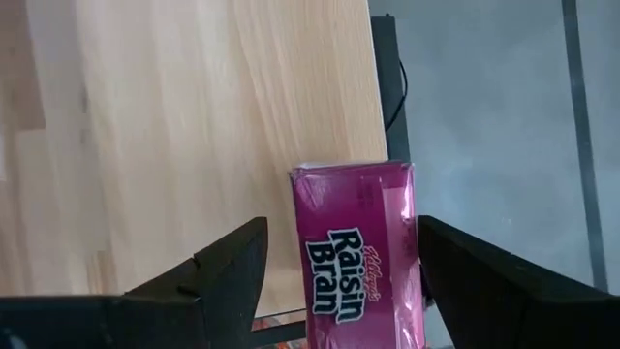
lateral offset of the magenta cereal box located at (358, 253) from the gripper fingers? Right 0.3 cm
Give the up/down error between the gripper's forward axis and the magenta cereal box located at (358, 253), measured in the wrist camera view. Down 0.3 cm
